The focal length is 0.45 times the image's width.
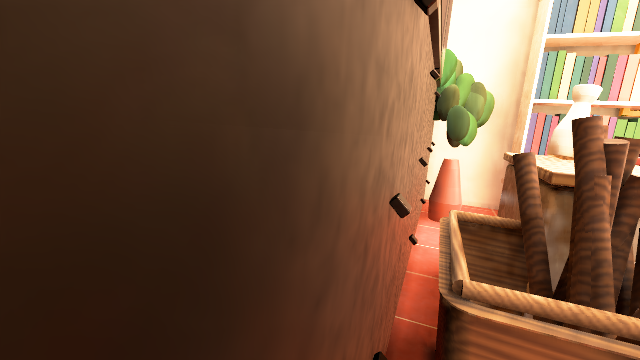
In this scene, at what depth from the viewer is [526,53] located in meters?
2.884

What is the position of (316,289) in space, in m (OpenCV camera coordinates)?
(-0.003, 0.095, 0.258)

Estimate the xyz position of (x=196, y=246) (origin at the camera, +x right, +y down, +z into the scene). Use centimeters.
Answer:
(-4.8, 2.6, 11.6)

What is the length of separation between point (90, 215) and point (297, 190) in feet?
0.413

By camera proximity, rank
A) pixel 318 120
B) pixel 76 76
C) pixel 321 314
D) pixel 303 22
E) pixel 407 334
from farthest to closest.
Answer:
pixel 407 334, pixel 321 314, pixel 318 120, pixel 303 22, pixel 76 76

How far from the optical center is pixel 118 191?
8.4cm

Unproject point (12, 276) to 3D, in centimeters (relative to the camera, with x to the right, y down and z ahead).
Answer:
(-6.7, 2.1, 6.5)

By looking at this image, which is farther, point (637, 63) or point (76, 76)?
point (637, 63)

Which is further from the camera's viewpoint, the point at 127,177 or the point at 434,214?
the point at 434,214

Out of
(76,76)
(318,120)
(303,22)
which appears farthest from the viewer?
(318,120)

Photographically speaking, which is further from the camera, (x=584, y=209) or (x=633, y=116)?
(x=633, y=116)

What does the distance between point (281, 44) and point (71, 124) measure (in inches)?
4.24

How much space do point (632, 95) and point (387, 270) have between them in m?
3.023

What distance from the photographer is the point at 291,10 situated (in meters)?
0.159

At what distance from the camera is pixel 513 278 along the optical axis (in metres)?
1.038

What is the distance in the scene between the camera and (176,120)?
0.099 meters

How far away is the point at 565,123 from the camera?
1288 millimetres

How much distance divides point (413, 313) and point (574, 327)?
0.707 metres

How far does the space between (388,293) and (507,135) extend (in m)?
2.873

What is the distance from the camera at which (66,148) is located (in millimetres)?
71

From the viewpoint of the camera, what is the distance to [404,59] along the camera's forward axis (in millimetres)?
567

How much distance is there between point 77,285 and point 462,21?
370.8 centimetres

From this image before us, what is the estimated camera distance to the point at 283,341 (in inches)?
8.13
